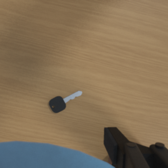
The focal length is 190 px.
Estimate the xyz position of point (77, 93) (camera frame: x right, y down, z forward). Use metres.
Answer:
(-0.009, 0.013, 0.251)

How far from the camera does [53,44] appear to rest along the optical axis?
0.780 ft

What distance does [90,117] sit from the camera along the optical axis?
0.263 metres

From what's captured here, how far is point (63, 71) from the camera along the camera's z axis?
246mm

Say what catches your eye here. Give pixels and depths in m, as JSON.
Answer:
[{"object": "key", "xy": [62, 102], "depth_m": 0.250}]

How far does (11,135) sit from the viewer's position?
0.250 metres

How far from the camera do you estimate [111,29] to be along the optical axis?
0.246 metres

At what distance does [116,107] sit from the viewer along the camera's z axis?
0.266m

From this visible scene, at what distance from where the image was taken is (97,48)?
0.247 meters

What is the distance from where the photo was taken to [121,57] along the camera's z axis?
0.254 meters

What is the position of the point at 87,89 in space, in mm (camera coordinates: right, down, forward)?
(4, 7, 255)
